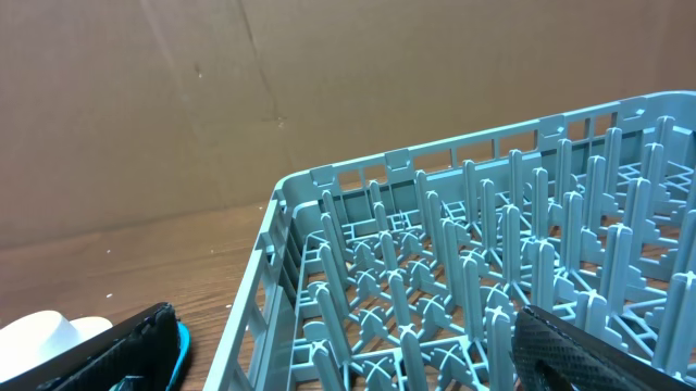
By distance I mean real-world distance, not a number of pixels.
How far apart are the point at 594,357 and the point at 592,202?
0.34m

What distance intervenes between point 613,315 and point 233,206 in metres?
0.58

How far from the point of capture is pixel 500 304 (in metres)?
0.29

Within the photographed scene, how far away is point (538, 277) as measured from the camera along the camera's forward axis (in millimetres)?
264

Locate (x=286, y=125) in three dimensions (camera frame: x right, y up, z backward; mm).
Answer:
(-98, 115, -592)

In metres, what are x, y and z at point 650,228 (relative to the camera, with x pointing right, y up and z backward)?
(0.298, -0.034, -0.340)

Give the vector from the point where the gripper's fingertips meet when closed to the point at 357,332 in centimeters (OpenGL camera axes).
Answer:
(1.2, -9.6, -23.6)

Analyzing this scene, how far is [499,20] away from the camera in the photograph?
1.665ft

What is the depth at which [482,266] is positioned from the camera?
0.36 meters

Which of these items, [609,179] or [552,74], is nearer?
[609,179]

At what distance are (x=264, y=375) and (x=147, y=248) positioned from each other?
447mm

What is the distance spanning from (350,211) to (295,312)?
0.16m

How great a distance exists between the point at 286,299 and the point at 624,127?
0.44 m

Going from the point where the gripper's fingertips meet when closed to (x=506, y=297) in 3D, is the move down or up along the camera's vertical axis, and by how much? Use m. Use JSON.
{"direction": "down", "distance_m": 0.051}

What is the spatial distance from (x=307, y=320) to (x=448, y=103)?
401 millimetres

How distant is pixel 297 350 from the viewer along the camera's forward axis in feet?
1.00

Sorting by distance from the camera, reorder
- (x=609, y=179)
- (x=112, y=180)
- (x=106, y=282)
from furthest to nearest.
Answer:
(x=112, y=180), (x=106, y=282), (x=609, y=179)

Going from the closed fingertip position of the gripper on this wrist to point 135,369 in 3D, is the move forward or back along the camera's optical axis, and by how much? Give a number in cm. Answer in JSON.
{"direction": "back", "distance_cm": 1.7}

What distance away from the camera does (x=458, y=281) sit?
12.53 inches

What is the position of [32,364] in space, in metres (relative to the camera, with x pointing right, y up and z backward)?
(-0.248, -0.135, -0.278)

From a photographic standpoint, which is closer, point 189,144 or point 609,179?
point 609,179

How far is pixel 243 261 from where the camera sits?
1.591 feet

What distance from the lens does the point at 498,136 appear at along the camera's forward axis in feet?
1.37

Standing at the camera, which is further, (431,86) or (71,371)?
(431,86)

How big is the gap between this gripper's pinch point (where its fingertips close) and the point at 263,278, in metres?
0.22

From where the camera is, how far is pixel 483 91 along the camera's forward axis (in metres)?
0.56

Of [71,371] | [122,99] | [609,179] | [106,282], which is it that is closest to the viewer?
[71,371]
